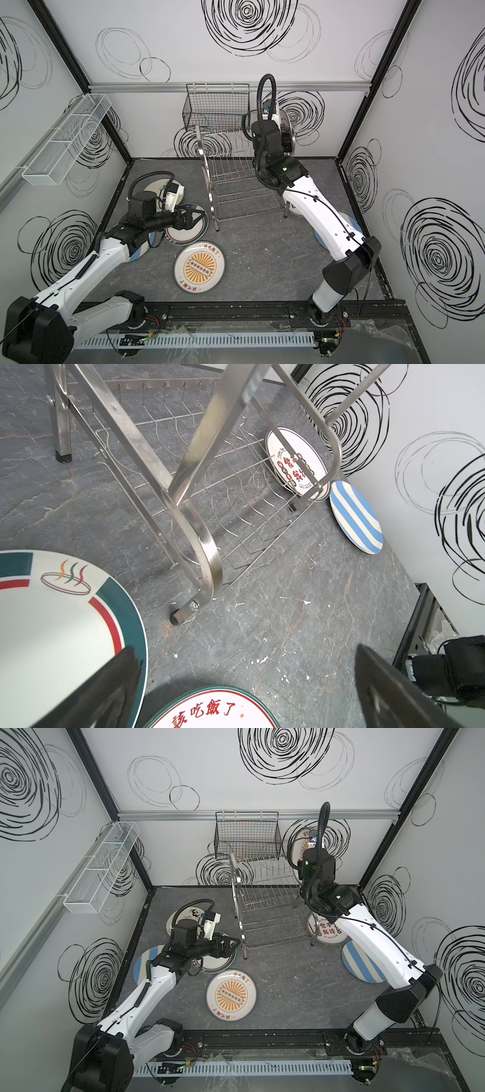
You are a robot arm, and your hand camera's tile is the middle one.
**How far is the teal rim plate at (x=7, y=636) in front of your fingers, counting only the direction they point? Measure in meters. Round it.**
Around 0.07 meters forward.

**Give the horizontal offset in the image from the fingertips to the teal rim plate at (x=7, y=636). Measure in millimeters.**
Looks like 198 millimeters left.

